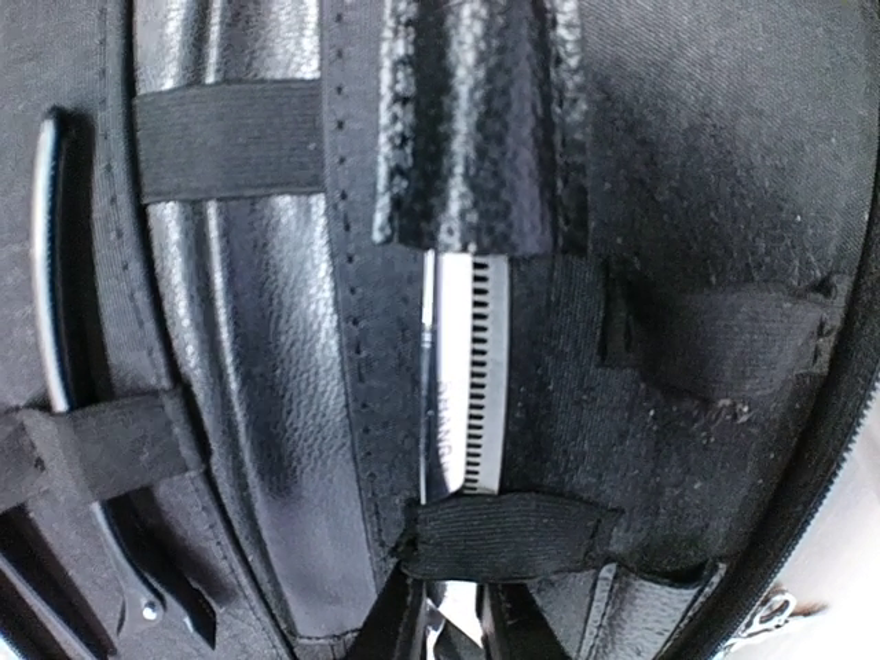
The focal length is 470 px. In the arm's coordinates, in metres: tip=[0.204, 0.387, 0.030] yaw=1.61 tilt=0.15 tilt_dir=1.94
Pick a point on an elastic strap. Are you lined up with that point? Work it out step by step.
Elastic strap: pixel (509, 534)
Spot straight below the gripper: (454, 577)
Gap right in the image ≈ 0.011 m
Gap up in the image ≈ 0.016 m
Image right, in the arm's axes = (cos(yaw), sin(yaw)) = (cos(1.61), sin(1.61)) = (-0.039, 0.999)
Image up, in the arm's axes = (-sin(yaw), cos(yaw)) = (-0.999, -0.039)
Move = gap right × image right + gap up × image up = 0.011 × (-0.039, 0.999) + 0.016 × (-0.999, -0.039) = (-0.016, 0.010) m
Target = tip + move = (0.204, 0.387) + (-0.016, 0.010) = (0.188, 0.397) m
Distance to move = √((-0.016)² + 0.010²) = 0.019 m
Lined up (within 0.02 m)? 0.019 < 0.02, so yes
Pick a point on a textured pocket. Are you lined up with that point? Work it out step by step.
Textured pocket: pixel (475, 124)
Spot straight below the gripper: (454, 577)
Gap right in the image ≈ 0.005 m
Gap up in the image ≈ 0.088 m
Image right, in the arm's axes = (cos(yaw), sin(yaw)) = (cos(1.61), sin(1.61)) = (-0.039, 0.999)
Image up, in the arm's axes = (-sin(yaw), cos(yaw)) = (-0.999, -0.039)
Move = gap right × image right + gap up × image up = 0.005 × (-0.039, 0.999) + 0.088 × (-0.999, -0.039) = (-0.088, 0.002) m
Target = tip + move = (0.204, 0.387) + (-0.088, 0.002) = (0.116, 0.389) m
Distance to move = √((-0.088)² + 0.002²) = 0.088 m
Lined up (within 0.02 m)? 0.088 ≥ 0.02, so no
